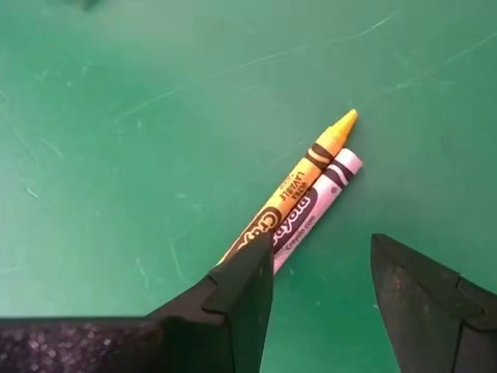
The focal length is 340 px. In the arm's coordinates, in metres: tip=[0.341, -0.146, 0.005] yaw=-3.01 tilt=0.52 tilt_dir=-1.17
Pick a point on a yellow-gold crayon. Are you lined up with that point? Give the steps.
Yellow-gold crayon: at (300, 187)
Where the gripper would land: (325, 247)
Error right in the picture: about -0.007 m
Error up in the picture: about 0.020 m
Picture right, in the arm's axes = (cos(yaw), sin(yaw)) = (cos(-3.01), sin(-3.01)) = (-0.991, -0.131)
Picture up, in the arm's axes = (-sin(yaw), cos(yaw)) = (0.131, -0.991)
Move = error right * picture right + error up * picture up = -0.007 * (-0.991, -0.131) + 0.020 * (0.131, -0.991) = (0.010, -0.019) m
Goal = tip + move = (0.341, -0.146) + (0.010, -0.019) = (0.351, -0.165) m
Length of the move = sqrt(0.010^2 + (-0.019)^2) = 0.021 m
Lined up (within 0.02 m)? 0.021 >= 0.02, so no
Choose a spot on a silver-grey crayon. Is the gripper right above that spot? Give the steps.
Silver-grey crayon: at (315, 207)
Where the gripper would land: (325, 247)
Error right in the picture: about -0.002 m
Error up in the picture: about 0.013 m
Picture right, in the arm's axes = (cos(yaw), sin(yaw)) = (cos(-3.01), sin(-3.01)) = (-0.991, -0.131)
Picture up, in the arm's axes = (-sin(yaw), cos(yaw)) = (0.131, -0.991)
Move = error right * picture right + error up * picture up = -0.002 * (-0.991, -0.131) + 0.013 * (0.131, -0.991) = (0.004, -0.013) m
Goal = tip + move = (0.341, -0.146) + (0.004, -0.013) = (0.345, -0.159) m
Length of the move = sqrt(0.004^2 + (-0.013)^2) = 0.014 m
Lined up (within 0.02 m)? 0.014 < 0.02, so yes
